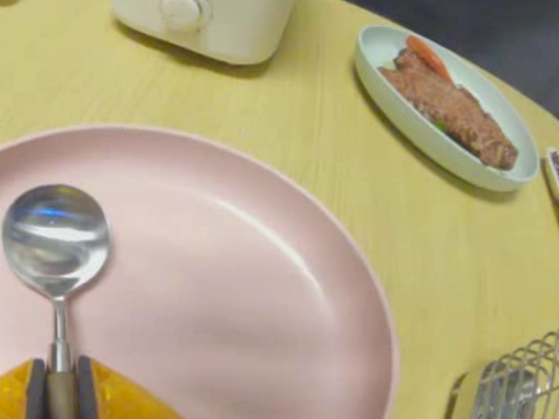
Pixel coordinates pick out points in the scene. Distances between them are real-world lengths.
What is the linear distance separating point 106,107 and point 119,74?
4.0 cm

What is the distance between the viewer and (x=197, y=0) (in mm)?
258

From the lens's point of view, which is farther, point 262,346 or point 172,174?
point 172,174

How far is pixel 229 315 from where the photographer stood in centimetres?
18.3

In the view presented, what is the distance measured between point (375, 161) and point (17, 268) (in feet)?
0.782

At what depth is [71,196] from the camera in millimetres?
171

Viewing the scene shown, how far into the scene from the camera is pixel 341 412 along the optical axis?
0.550 feet

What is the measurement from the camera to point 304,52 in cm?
37.8

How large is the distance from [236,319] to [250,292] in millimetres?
16

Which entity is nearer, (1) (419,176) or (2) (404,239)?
(2) (404,239)

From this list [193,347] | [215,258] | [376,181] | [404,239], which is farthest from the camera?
[376,181]

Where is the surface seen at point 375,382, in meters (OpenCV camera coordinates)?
(0.046, 0.077, 0.172)

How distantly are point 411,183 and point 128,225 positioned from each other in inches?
8.04

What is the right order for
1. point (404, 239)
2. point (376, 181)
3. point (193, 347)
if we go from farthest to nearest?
1. point (376, 181)
2. point (404, 239)
3. point (193, 347)

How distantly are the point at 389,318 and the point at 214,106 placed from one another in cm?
17.9

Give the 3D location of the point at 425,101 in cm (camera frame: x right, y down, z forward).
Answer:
(12.0, -8.7, 33.1)

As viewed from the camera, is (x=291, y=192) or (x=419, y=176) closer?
(x=291, y=192)

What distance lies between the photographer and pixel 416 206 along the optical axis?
29.8cm

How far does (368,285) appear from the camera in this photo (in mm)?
195

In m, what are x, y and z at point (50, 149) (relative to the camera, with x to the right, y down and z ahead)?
(-0.096, -0.030, 0.173)

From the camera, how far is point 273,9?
27.5cm

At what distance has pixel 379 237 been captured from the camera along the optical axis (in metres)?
0.263

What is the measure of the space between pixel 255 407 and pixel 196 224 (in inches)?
3.74
